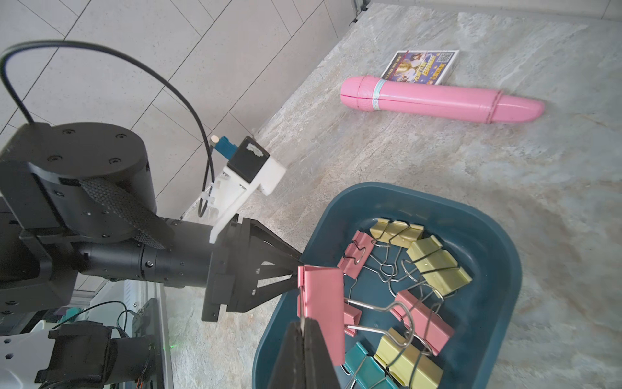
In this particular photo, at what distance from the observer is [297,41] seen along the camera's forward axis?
0.511 meters

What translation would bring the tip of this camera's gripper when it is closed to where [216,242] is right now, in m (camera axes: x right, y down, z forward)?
(-0.071, -0.022, 0.085)

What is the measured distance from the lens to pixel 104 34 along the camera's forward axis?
37.4cm

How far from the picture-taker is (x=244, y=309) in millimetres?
209

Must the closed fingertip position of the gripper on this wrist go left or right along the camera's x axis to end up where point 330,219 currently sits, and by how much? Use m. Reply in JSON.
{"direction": "right", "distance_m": 0.033}

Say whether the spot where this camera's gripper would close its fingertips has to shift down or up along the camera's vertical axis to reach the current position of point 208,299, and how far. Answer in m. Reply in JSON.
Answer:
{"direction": "down", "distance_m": 0.021}

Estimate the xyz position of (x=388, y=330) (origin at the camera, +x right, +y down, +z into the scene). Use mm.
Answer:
(91, 120, 227)

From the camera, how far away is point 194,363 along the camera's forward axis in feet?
1.157

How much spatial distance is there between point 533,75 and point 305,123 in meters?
0.309

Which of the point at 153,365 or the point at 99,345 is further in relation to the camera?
the point at 153,365

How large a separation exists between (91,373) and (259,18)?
2.114 feet

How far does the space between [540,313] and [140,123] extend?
25.97 inches

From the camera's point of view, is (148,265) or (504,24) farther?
(504,24)

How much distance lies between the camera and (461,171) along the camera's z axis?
0.810ft

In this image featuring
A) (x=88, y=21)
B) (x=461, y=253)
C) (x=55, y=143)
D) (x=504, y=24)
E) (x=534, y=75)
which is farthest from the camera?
(x=88, y=21)

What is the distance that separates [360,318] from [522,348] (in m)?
0.132

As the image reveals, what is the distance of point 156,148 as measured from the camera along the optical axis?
1.657ft

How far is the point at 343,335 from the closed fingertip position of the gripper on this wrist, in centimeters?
2.2

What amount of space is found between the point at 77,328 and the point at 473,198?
550mm

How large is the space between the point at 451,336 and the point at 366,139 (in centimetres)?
24.8

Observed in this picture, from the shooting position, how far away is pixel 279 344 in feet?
0.785

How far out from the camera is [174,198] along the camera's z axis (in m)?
0.588

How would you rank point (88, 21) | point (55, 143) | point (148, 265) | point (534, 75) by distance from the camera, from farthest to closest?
point (88, 21) > point (534, 75) > point (148, 265) > point (55, 143)

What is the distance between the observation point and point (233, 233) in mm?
203

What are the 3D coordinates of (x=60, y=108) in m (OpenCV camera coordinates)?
(-0.441, -0.168, 0.399)

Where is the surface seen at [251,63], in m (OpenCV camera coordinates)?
(-0.115, -0.301, 0.496)

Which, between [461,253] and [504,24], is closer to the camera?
[461,253]
